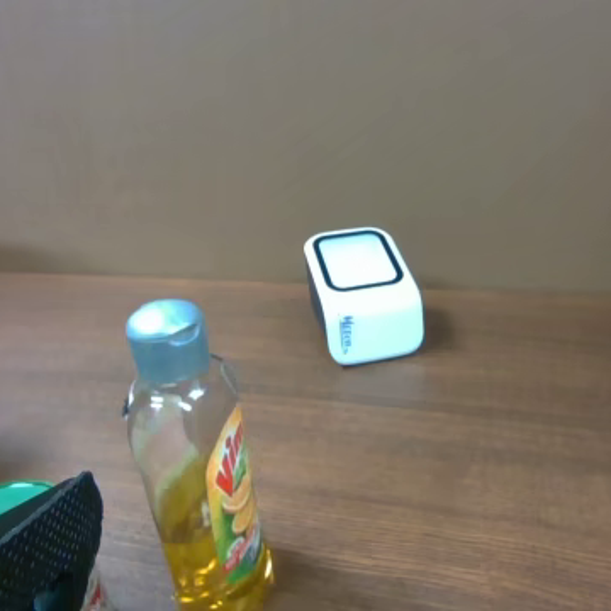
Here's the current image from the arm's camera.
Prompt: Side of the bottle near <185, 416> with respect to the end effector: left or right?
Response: left

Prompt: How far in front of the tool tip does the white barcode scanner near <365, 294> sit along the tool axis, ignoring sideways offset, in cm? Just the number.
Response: 37

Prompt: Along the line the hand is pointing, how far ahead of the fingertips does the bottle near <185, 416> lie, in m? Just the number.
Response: 0.11

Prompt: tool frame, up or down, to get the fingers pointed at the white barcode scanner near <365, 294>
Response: down

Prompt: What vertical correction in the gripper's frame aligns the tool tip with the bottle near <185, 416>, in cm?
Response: down by 7

